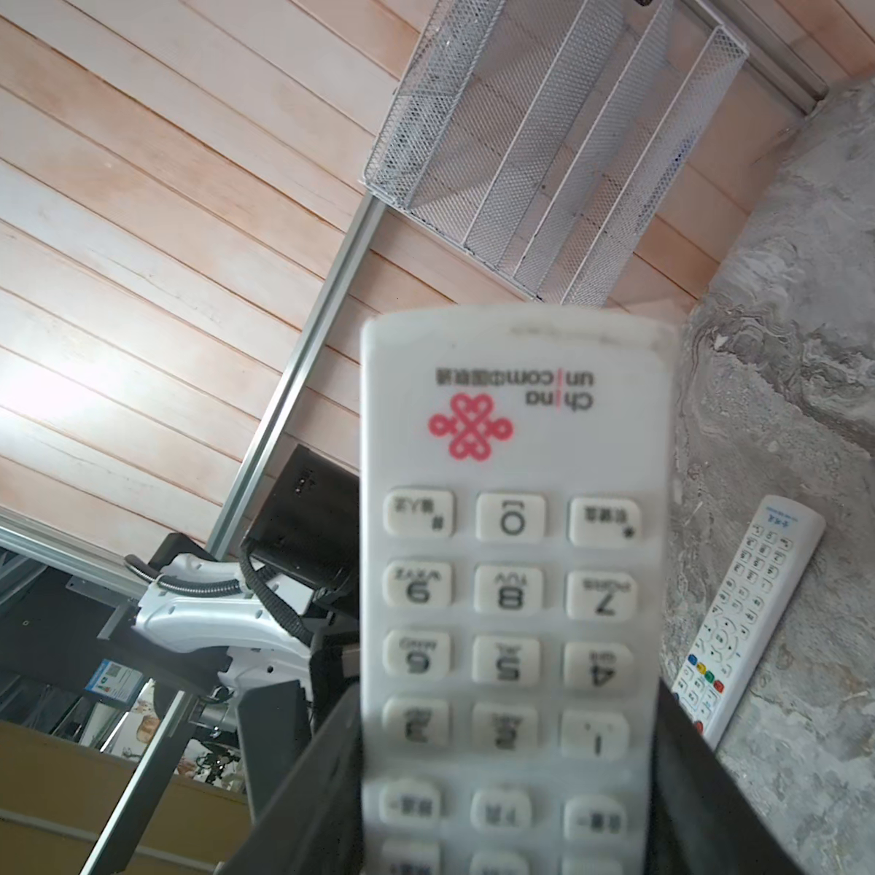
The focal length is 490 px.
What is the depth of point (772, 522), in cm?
36.8
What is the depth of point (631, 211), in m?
0.572
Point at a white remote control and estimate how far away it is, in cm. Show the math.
Position in the image: (510, 455)
Edges: (360, 588), (663, 590)
Apparent size = sqrt((663 - 360)^2 + (590 - 588)^2) = 303 px
True size: about 4.7 cm
Depth = focal length * true size / apparent size = 490 * 4.7 / 303 = 7.6 cm
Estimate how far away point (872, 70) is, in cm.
55.1
